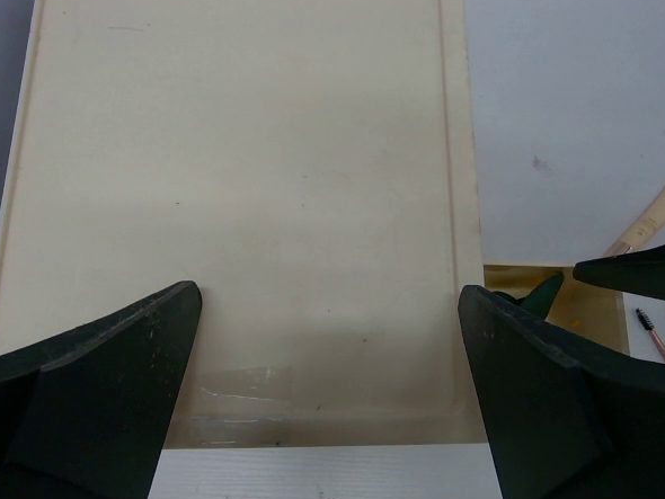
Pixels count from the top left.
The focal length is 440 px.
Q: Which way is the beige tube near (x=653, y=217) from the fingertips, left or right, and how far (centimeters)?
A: 29.0 cm right
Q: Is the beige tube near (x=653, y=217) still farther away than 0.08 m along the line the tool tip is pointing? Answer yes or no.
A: yes
